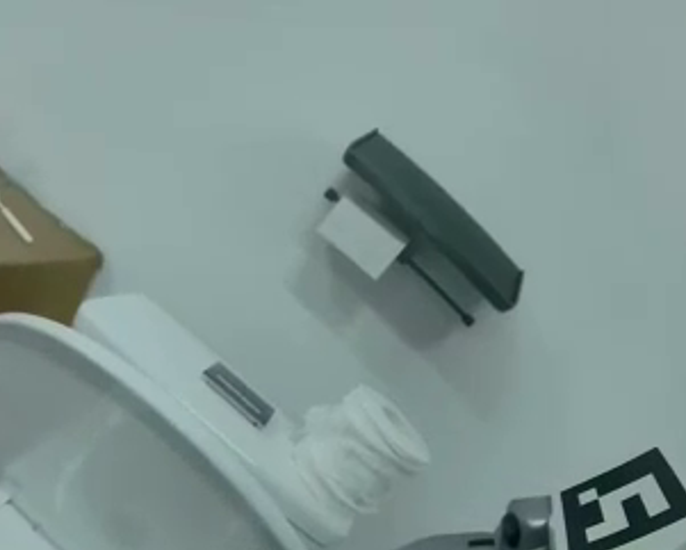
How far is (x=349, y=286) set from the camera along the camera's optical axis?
541 mm

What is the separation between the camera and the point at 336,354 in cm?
54.0

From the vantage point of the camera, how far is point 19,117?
55.0cm

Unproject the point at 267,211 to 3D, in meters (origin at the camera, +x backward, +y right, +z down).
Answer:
(-0.541, -0.112, -0.101)

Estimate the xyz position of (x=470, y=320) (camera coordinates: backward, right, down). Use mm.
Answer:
(-510, 187, 59)

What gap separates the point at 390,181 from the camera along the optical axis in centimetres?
45.0

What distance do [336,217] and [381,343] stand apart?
7.96 inches

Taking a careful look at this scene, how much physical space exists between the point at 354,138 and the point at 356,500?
47.9cm

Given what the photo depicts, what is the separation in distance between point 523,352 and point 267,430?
1.372 ft

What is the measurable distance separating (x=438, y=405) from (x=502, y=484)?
0.200 metres

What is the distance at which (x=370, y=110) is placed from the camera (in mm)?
528

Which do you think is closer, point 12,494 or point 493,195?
point 12,494

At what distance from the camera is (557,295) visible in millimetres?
523

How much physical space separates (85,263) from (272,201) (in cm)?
33.5

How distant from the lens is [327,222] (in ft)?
1.551

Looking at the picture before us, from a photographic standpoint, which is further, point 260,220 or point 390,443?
point 260,220

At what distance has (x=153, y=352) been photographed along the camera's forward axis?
0.950 ft

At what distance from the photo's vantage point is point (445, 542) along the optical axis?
6.58 inches

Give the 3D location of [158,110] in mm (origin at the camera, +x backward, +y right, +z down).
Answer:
(-542, -290, -298)

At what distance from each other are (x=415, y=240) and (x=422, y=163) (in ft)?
0.386

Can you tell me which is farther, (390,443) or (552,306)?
(552,306)
